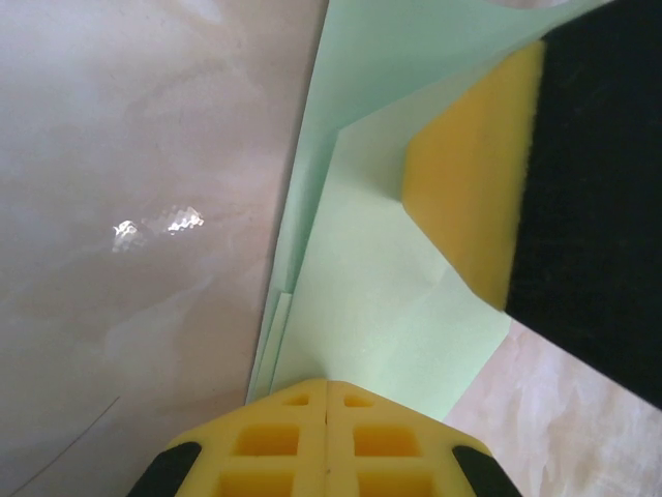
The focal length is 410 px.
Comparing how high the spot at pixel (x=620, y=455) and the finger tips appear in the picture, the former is lower.
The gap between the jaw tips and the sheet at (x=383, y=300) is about 3 centimetres.
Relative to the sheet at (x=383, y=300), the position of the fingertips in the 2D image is lower.
